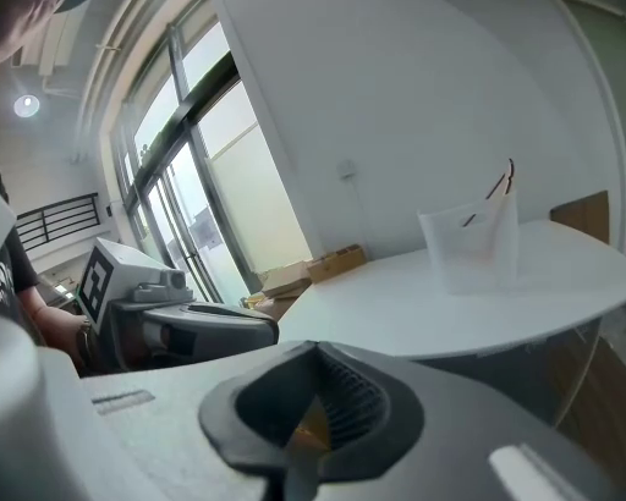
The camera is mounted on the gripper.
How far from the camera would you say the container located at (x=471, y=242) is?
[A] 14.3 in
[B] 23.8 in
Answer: [A] 14.3 in
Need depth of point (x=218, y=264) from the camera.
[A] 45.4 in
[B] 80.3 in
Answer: [B] 80.3 in
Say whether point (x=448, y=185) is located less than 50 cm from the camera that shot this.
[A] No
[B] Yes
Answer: [A] No
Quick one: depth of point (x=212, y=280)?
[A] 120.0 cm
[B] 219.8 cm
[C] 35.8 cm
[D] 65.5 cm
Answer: [B] 219.8 cm
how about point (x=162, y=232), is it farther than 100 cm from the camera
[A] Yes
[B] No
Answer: [A] Yes
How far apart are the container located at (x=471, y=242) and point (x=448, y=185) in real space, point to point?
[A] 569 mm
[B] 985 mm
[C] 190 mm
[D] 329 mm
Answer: [A] 569 mm
